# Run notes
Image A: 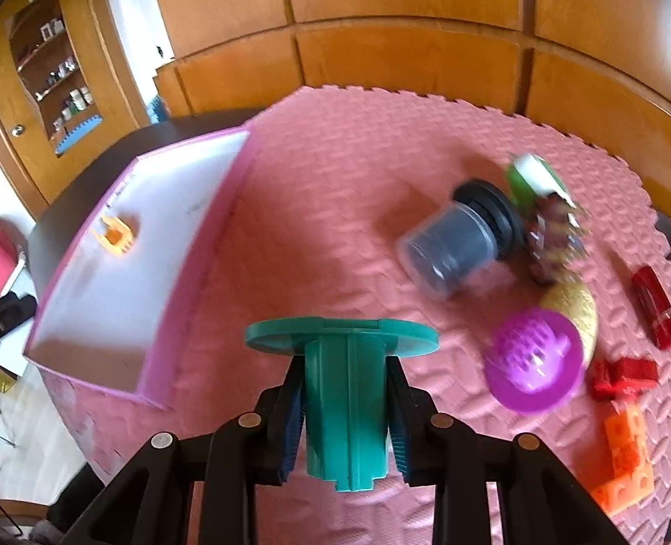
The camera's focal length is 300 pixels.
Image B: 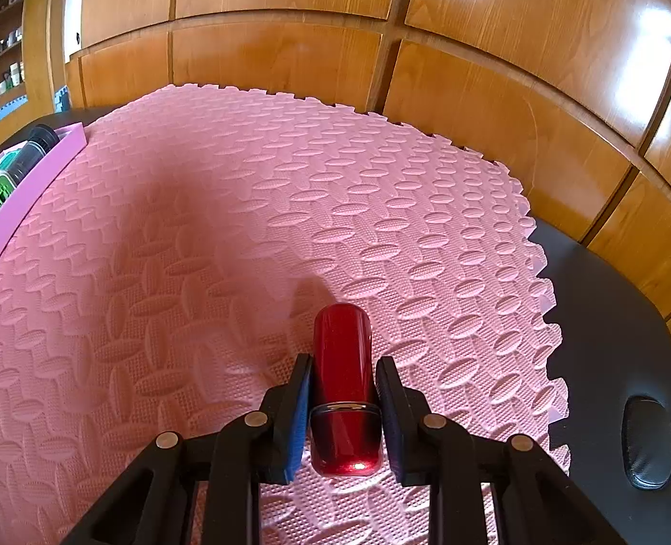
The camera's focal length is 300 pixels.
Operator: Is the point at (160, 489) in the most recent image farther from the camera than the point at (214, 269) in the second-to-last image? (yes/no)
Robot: No
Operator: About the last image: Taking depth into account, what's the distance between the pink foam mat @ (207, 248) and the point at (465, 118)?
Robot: 13.6 inches
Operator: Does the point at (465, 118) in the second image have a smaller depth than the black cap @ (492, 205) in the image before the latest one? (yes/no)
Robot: No
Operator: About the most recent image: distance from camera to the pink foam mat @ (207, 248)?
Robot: 6.4 inches
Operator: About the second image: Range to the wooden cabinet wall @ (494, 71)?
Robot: 10.2 inches
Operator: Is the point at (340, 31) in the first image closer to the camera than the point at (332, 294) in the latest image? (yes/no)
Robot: No
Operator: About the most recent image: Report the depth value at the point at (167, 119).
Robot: 11.0 inches
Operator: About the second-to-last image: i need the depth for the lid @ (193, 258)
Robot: 7.2 inches
